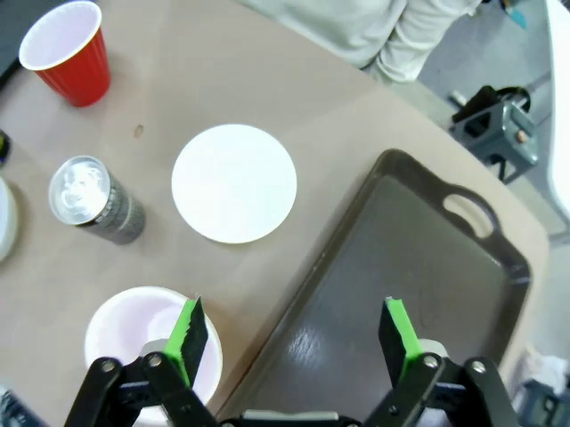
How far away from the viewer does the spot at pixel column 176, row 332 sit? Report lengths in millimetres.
107 mm.

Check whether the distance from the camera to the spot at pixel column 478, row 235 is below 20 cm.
No.

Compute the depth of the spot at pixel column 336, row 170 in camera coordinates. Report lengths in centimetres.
35.5 cm.

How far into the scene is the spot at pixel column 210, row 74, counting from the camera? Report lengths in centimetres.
35.1 cm.

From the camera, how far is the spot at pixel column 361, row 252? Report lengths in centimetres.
33.8 cm.

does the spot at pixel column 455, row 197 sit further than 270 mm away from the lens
Yes.

